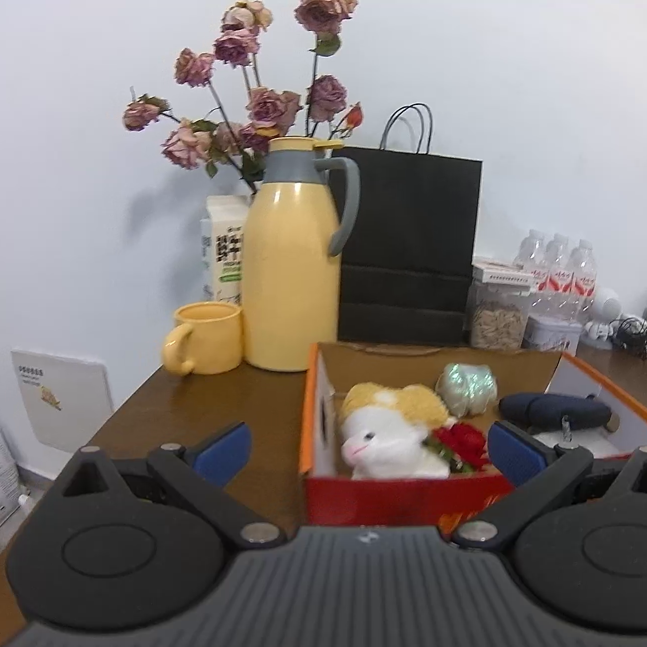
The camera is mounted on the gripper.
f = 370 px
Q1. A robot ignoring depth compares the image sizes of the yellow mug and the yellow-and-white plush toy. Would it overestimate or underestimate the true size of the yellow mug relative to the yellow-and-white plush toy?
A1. underestimate

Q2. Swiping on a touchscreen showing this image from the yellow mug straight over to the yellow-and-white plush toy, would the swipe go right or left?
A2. right

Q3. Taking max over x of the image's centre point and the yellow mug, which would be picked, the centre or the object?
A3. the centre

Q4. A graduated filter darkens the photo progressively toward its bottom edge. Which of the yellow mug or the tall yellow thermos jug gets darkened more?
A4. the yellow mug

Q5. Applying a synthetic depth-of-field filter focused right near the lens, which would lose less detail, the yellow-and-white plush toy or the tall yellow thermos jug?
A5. the yellow-and-white plush toy

